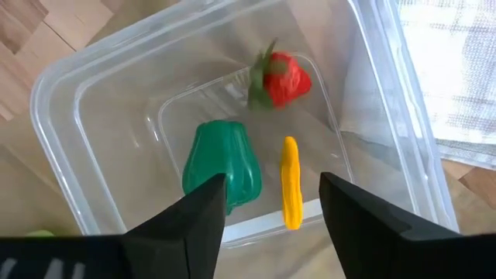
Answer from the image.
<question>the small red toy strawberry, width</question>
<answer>4.5cm.</answer>
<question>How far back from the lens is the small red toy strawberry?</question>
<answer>15.6cm.</answer>
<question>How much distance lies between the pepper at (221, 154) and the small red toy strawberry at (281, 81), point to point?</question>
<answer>6.0cm.</answer>
